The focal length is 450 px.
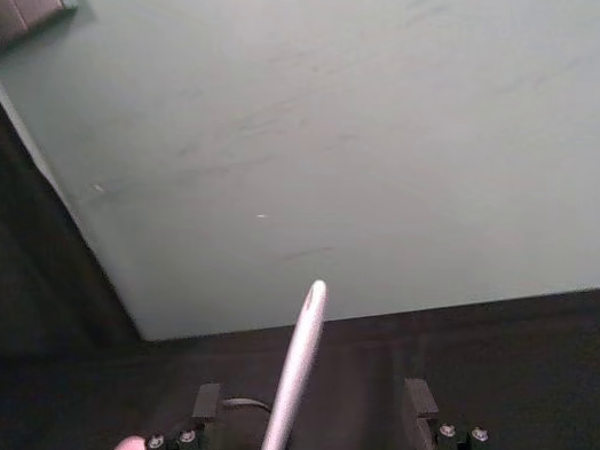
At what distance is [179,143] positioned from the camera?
2.666 ft

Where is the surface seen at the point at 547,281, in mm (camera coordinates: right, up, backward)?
(405, -92, -748)

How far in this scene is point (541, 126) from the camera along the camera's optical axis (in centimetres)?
64.9

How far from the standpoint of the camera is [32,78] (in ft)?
2.741

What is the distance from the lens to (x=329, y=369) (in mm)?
431

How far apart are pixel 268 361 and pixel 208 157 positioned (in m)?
0.447

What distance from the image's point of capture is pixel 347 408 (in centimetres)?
38.2

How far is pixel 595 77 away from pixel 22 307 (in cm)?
106.9

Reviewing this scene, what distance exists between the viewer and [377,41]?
2.153 ft

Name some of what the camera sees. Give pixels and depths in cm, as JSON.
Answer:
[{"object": "spoon", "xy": [291, 402], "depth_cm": 21.9}]

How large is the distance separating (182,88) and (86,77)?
19.5cm

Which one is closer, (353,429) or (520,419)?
(520,419)

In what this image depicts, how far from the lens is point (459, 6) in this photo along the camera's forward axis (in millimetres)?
612

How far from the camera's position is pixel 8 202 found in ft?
2.855

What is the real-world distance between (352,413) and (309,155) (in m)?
0.470

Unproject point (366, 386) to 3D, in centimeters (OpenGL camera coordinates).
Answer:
(5.9, -14.2, -39.6)

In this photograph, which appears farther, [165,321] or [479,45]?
[165,321]

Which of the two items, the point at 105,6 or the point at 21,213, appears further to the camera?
the point at 21,213
